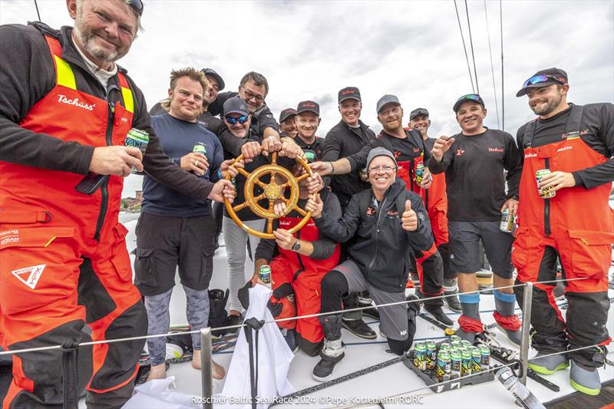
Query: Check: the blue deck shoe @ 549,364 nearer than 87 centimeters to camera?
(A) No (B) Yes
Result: (A)
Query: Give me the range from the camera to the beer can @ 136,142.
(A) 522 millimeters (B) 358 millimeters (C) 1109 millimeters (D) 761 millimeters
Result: (C)
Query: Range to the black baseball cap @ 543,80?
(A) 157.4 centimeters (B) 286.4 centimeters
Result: (A)
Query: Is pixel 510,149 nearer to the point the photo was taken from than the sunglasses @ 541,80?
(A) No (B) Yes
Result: (A)
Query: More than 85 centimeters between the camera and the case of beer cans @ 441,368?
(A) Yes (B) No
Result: (A)
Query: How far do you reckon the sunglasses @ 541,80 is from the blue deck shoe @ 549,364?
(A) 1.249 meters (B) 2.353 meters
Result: (A)
